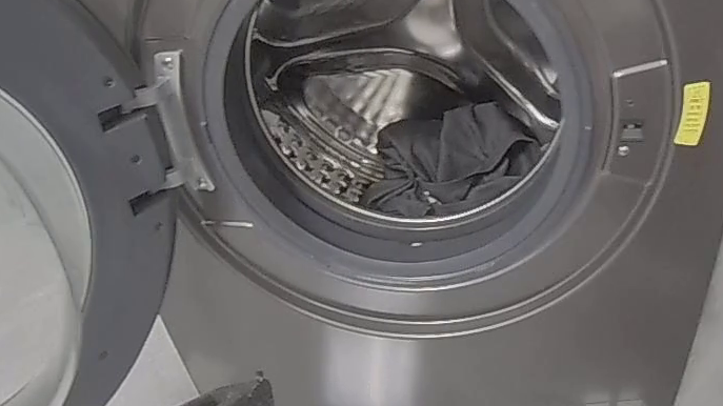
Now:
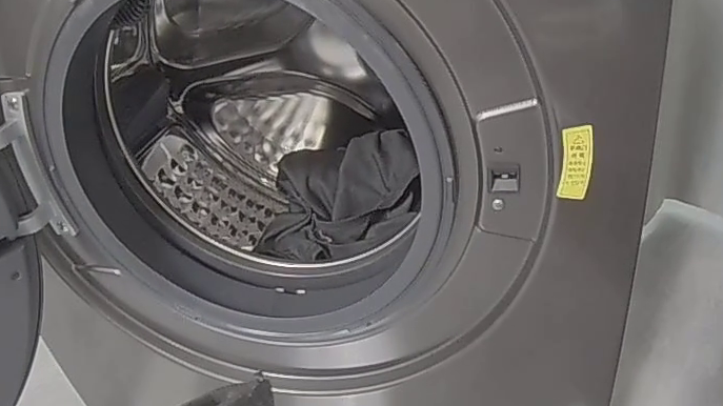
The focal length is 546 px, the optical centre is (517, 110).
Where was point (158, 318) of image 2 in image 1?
[284, 269]
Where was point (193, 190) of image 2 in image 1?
[302, 156]
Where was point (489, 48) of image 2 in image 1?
[631, 17]
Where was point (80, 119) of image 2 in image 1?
[227, 79]
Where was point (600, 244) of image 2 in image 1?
[703, 190]
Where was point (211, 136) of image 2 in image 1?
[301, 111]
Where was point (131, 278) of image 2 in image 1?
[265, 229]
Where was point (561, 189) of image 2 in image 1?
[678, 137]
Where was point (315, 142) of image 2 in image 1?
[406, 115]
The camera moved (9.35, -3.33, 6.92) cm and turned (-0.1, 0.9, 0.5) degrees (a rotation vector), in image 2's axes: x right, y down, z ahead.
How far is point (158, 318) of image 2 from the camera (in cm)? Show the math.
Same point in image 1: (284, 269)
Lens distortion: too large to triangulate
Estimated depth ≈ 42.4 cm
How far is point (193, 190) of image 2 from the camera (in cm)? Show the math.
Same point in image 1: (302, 156)
Lens distortion: too large to triangulate
Estimated depth ≈ 62.1 cm
